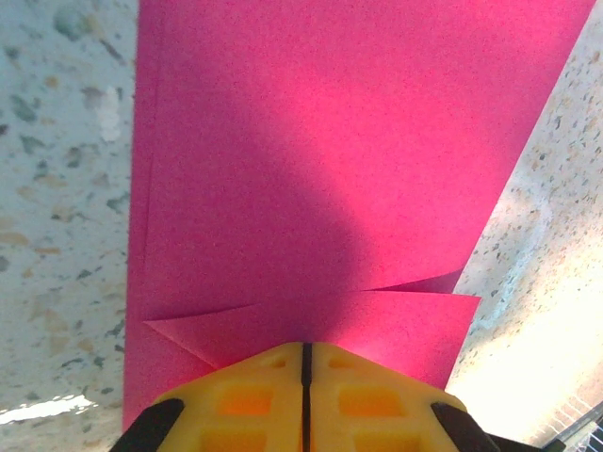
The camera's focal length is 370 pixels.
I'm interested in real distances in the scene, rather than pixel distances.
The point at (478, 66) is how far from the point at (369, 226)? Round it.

About 0.04 m apart.

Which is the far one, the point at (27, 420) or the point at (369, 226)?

The point at (369, 226) is deeper.

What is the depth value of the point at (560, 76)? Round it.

The depth is 0.10 m.

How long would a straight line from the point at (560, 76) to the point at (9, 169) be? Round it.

About 0.12 m apart.

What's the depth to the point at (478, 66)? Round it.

The point at (478, 66) sits about 0.08 m away.

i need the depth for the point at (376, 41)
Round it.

Its depth is about 0.06 m.

